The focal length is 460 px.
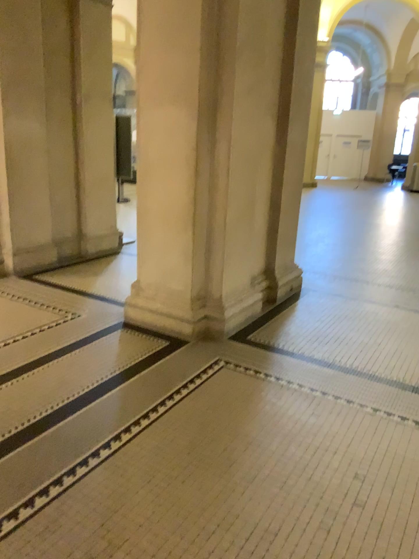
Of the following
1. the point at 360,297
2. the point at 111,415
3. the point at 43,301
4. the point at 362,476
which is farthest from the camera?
the point at 360,297

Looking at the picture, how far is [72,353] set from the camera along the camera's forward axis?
3.30 m

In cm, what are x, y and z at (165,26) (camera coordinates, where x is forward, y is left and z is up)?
(330, 30, 176)

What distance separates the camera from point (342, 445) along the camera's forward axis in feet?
8.00

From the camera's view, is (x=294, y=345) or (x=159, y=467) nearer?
(x=159, y=467)

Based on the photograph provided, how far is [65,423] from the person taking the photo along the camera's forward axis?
98.8 inches

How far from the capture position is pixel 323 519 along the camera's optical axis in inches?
76.8

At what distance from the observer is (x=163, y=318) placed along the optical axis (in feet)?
12.3

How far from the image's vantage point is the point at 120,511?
1945 mm

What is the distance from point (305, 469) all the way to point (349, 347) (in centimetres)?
157

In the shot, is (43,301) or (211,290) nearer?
(211,290)

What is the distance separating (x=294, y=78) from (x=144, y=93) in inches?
63.8

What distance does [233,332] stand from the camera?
3805mm

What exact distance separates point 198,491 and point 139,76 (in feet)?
9.51

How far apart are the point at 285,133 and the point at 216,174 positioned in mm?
1148

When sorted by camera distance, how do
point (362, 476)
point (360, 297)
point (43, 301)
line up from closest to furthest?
1. point (362, 476)
2. point (43, 301)
3. point (360, 297)

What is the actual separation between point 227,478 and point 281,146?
10.2ft

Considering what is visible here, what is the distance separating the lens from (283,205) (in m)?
4.50

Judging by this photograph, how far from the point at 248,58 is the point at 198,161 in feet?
2.73

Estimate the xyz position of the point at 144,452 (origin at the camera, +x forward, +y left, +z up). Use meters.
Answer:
(2.32, 0.32, -0.89)

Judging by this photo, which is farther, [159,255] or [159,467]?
[159,255]

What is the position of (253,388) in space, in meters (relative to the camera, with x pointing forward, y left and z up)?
(2.96, -0.28, -0.73)

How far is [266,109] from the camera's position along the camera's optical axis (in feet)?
13.0
